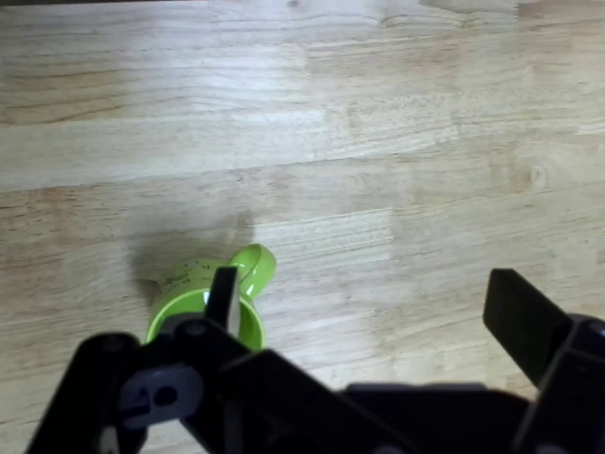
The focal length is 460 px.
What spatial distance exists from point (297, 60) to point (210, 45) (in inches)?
2.95

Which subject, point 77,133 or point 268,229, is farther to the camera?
point 268,229

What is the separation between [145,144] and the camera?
0.383 meters

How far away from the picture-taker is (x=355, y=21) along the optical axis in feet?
1.347

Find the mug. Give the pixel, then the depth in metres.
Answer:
[188,276], 0.351 metres

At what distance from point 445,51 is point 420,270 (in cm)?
21.0

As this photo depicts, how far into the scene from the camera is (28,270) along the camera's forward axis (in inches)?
14.83

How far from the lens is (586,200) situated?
51.0cm

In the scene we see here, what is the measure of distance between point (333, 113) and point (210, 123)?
0.111 meters

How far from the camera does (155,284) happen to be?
0.406 metres

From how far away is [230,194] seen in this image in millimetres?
409

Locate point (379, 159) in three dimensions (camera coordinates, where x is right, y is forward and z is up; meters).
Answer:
(0.072, 0.440, 0.063)

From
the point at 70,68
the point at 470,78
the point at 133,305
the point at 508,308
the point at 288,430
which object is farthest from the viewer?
the point at 470,78

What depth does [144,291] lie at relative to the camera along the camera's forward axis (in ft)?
1.330

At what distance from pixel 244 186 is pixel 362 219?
0.118 m

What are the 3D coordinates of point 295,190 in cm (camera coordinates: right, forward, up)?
(-0.6, 42.4, 3.3)

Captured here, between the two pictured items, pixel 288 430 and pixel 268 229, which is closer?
pixel 288 430

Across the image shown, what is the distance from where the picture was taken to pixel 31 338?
0.387 meters
